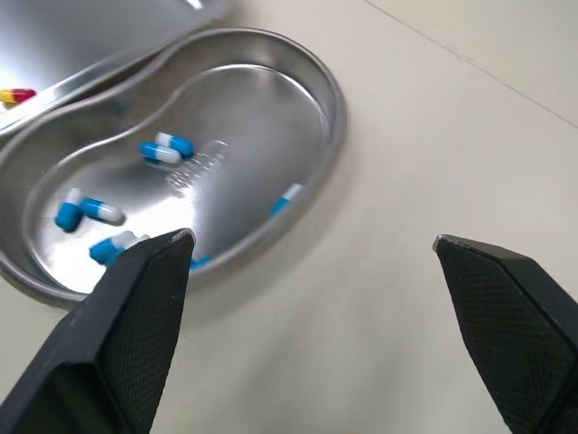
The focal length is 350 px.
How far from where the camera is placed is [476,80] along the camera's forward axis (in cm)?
23.0

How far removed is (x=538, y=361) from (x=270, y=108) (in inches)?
7.02

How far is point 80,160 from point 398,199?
0.163 metres

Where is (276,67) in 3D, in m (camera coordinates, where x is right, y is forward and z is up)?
(-0.006, 0.214, 0.093)

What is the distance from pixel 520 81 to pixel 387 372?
8.53 inches

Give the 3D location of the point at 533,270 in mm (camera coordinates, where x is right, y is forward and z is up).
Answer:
(50, 71, -11)

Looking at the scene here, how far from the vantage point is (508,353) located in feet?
0.229

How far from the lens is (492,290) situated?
0.244ft

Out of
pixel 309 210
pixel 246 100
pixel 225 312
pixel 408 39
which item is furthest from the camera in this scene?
pixel 408 39

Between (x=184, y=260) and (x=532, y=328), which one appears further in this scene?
(x=184, y=260)

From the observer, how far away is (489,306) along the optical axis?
7.6 centimetres

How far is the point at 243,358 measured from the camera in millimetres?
141

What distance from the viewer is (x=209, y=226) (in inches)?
6.64

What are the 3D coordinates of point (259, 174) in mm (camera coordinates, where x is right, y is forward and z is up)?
(-15, 185, 23)

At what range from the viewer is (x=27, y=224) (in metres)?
0.162

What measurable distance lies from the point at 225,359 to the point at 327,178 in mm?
100

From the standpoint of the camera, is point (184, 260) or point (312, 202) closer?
point (184, 260)

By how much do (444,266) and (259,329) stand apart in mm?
82

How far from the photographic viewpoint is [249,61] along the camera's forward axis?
21.6cm

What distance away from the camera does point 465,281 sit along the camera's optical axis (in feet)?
0.284

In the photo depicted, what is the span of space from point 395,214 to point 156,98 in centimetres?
14.2

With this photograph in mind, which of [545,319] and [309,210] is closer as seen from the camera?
[545,319]

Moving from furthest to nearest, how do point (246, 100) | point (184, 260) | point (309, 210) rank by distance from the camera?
point (246, 100), point (309, 210), point (184, 260)
